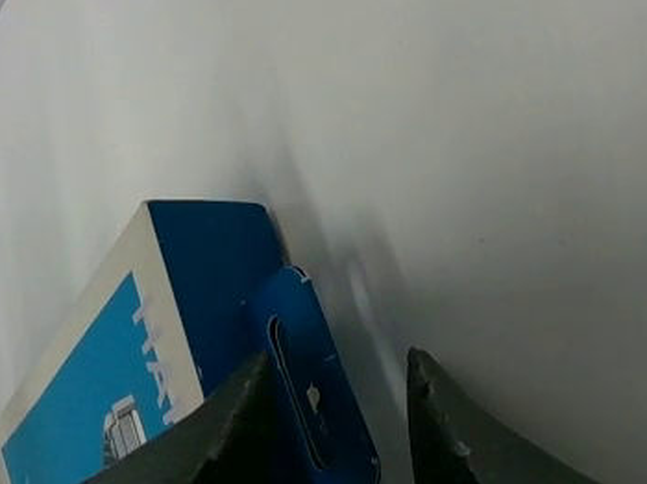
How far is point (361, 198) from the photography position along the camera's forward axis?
6.36 inches

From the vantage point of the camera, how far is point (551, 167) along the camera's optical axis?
0.12 m

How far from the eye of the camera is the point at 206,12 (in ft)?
0.70

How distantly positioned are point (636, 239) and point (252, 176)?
10.8 centimetres

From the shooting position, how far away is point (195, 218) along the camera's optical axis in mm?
166

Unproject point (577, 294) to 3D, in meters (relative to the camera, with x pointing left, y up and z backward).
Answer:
(-0.043, -0.009, -0.120)

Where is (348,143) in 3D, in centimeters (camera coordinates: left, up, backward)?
(-0.6, 2.2, -16.5)

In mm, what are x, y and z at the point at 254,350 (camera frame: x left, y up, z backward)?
(15, -23, -155)

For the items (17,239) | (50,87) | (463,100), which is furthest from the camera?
(17,239)

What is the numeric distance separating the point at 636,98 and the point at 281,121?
0.307 ft

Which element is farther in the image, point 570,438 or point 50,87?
point 50,87

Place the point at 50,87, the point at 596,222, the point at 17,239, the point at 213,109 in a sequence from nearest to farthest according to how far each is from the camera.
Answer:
the point at 596,222
the point at 213,109
the point at 50,87
the point at 17,239

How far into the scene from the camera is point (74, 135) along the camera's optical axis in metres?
0.29

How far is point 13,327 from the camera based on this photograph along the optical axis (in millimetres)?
352

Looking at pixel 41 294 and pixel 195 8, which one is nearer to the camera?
pixel 195 8

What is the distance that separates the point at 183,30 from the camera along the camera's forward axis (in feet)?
0.73

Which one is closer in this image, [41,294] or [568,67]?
[568,67]

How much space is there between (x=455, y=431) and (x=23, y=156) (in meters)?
0.29

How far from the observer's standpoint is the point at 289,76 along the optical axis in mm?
182

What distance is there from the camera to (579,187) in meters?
0.12

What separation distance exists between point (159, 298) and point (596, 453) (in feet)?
0.31

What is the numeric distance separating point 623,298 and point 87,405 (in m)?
0.14

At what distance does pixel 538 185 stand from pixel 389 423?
2.43 inches
